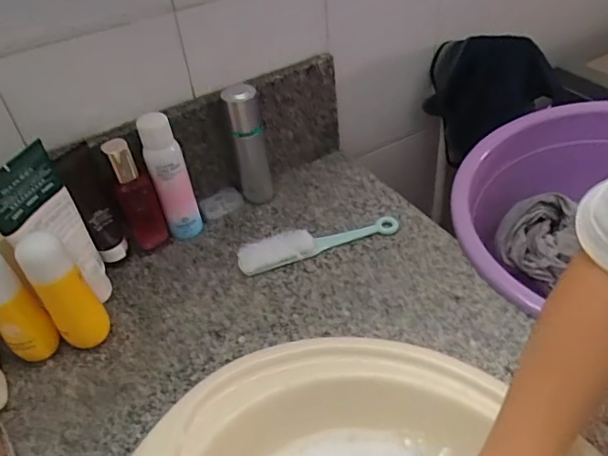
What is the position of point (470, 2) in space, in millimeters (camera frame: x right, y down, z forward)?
(279, -378, 889)

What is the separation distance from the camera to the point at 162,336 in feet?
1.955

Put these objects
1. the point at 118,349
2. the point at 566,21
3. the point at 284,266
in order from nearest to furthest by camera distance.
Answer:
the point at 118,349 → the point at 284,266 → the point at 566,21

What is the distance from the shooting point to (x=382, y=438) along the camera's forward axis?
53.6cm

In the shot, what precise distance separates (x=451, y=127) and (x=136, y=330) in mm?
576

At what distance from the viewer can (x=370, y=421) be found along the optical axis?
1.755 ft

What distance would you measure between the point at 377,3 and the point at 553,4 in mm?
440

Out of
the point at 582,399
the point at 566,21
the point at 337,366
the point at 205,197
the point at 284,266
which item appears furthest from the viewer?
the point at 566,21

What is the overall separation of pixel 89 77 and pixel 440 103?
0.509 m

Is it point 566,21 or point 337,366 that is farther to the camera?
point 566,21

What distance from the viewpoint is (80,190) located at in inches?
24.49

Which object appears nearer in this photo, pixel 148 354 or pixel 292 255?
pixel 148 354

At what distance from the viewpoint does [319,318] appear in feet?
1.955

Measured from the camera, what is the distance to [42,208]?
1.825ft

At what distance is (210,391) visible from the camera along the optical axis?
52.4 centimetres

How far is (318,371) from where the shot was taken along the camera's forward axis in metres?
0.535

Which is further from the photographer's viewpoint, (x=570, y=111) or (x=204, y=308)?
(x=570, y=111)

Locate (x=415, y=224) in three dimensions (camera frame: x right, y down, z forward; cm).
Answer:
(14.6, -0.4, 68.8)

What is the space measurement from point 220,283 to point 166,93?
10.48 inches

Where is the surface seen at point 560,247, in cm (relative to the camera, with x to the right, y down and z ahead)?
(36.1, 2.8, 73.5)

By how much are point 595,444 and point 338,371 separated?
0.792 ft

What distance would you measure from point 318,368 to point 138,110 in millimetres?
415

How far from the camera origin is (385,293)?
609 millimetres
